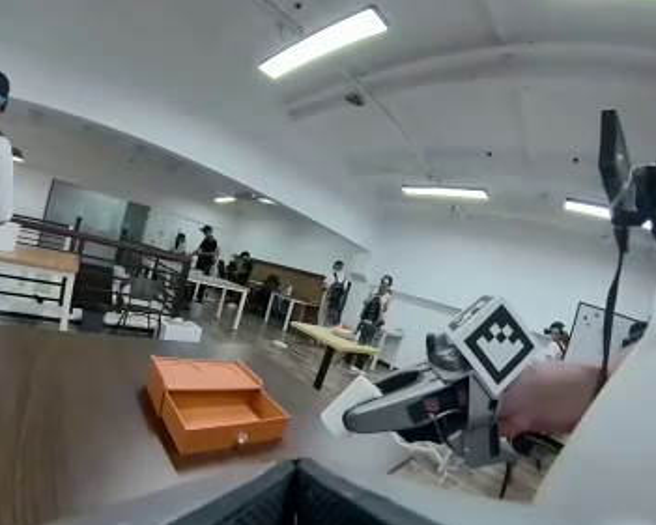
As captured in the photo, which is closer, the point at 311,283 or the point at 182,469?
the point at 182,469

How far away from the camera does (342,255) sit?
619.7 centimetres

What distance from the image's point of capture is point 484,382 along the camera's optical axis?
218 millimetres

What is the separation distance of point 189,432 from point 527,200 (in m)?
5.413

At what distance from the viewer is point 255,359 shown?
1.020m

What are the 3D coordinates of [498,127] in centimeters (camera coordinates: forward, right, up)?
(311.9, 199.7, 163.4)

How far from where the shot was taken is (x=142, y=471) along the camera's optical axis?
0.960 ft

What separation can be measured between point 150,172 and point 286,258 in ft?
10.572

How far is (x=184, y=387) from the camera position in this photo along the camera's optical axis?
48.9 cm

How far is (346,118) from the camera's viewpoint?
3.924 meters

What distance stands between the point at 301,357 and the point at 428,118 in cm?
374.4

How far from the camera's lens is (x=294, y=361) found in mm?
3878

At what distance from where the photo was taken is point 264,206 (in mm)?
6202

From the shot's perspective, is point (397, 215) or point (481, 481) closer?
point (481, 481)

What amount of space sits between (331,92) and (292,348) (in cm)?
378.0

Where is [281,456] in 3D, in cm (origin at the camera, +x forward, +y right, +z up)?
(47.5, -8.7, -39.0)

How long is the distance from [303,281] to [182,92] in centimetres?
390.4

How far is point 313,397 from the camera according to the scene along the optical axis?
2.785 feet

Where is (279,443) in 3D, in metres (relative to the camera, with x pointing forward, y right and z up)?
(0.520, -0.098, -0.390)

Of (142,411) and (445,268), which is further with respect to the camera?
(445,268)

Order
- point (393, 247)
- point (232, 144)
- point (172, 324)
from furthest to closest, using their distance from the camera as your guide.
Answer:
point (393, 247), point (232, 144), point (172, 324)

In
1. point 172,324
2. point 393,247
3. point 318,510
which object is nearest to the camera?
point 318,510

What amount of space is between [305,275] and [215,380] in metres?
5.189
